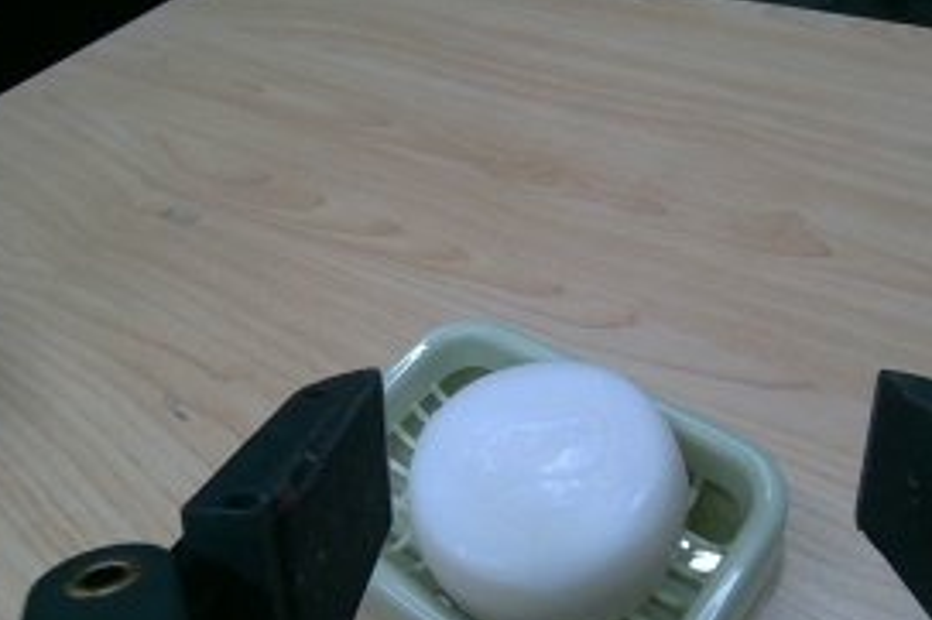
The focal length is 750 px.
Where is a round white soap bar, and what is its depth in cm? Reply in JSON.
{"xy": [546, 470], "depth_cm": 16.9}
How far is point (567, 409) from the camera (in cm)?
17.8
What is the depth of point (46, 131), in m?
0.425
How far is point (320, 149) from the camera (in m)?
0.370
